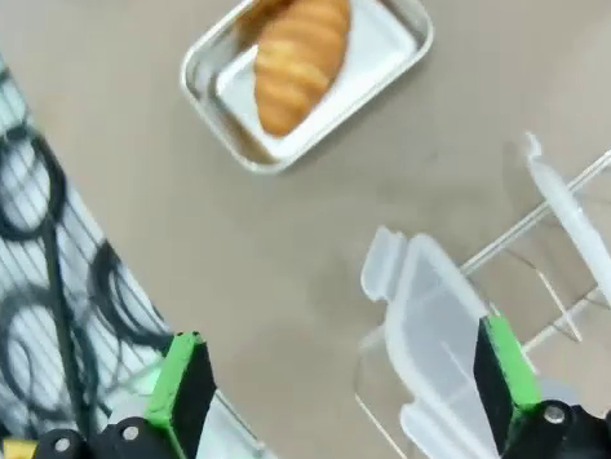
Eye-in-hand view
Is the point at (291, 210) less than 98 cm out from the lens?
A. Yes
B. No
A.
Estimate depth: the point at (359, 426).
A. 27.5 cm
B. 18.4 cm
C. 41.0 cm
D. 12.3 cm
C.
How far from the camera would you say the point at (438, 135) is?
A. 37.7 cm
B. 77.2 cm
A.
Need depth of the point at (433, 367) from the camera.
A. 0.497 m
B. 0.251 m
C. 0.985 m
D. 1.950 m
B.
